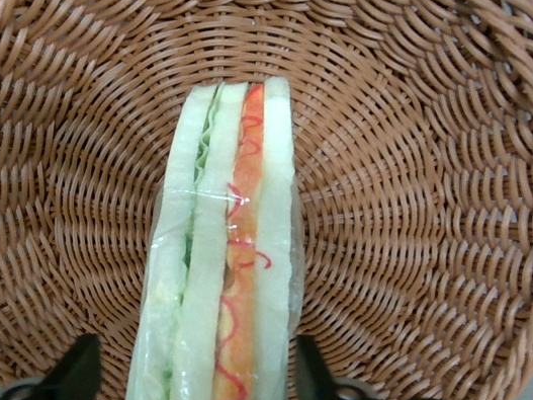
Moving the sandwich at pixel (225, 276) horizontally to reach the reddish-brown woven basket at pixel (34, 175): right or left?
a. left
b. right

a

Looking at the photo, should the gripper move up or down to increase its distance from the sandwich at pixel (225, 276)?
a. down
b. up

a

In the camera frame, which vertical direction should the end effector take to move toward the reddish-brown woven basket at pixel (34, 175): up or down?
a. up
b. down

a

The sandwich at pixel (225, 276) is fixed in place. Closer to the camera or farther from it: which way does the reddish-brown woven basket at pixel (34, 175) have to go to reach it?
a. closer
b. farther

a

